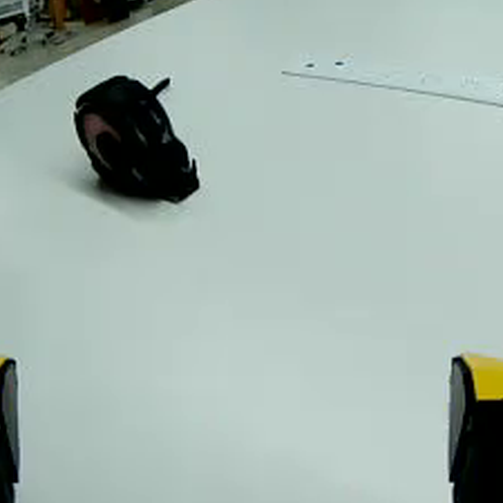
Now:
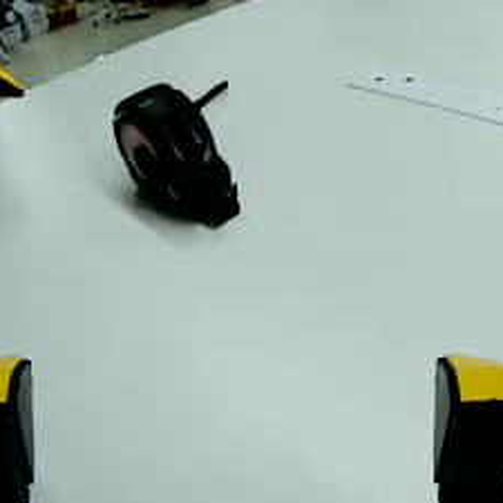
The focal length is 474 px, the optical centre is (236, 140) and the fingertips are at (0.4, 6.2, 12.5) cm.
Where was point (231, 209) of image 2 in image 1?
[192, 185]
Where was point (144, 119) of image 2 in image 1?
[106, 107]
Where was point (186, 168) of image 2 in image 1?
[148, 150]
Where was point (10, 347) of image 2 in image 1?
out of view
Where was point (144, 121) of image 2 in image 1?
[106, 109]
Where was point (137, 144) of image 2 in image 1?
[100, 131]
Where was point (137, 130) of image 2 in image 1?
[100, 119]
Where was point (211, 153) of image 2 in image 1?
[169, 135]
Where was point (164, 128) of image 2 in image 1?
[126, 113]
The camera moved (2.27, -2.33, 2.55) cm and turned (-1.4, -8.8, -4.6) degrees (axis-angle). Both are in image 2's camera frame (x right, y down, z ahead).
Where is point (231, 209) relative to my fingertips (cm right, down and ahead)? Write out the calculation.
In image 1: (192, 185)
Lens distortion: small
Without the rotation = (192, 185) rotated by (1.4, 8.8, 4.6) degrees = (262, 172)
Shift in y = 172 - 209 = -37 px
Pixels from centre = 172 - 140 = 32 px
Depth = (focal length · move down - pixels from centre · move ahead) / shift = (474 · (-2.33) - 32 · 2.55) / (-37) = (-1104.42 - 81.6) / (-37) = -1186.02 / (-37) = 32.1 cm
Right of the camera = (x - centre x) · depth / focal length = (231 - 236) · 32.1 / 474 = -0.3 cm
Down from the camera = (y - centre y) · depth / focal length = (209 - 140) · 32.1 / 474 = 4.7 cm
Offset = (right, down, depth) - fingertips = (-0.3, 4.7, 32.1) - (0.4, 6.2, 12.5) = (-0.7, -1.5, 19.6) cm
If I closed now, would that point be between the fingertips? no
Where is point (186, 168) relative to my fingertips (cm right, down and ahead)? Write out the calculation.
In image 1: (148, 150)
Lens distortion: small
Without the rotation = (148, 150) rotated by (1.4, 8.8, 4.6) degrees = (222, 134)
Shift in x = 222 - 186 = 36 px
Pixels from centre = 222 - 236 = -14 px
Depth = (focal length · move right - pixels from centre · move ahead) / shift = (474 · 2.27 - (-14) · 2.55) / 36 = (1075.98 - (-35.7)) / 36 = 1111.68 / 36 = 30.9 cm
Right of the camera = (x - centre x) · depth / focal length = (186 - 236) · 30.9 / 474 = -3.3 cm
Down from the camera = (y - centre y) · depth / focal length = (168 - 140) · 30.9 / 474 = 1.8 cm
Offset = (right, down, depth) - fingertips = (-3.3, 1.8, 30.9) - (0.4, 6.2, 12.5) = (-3.7, -4.4, 18.4) cm
If I closed now, would that point be between the fingertips? no
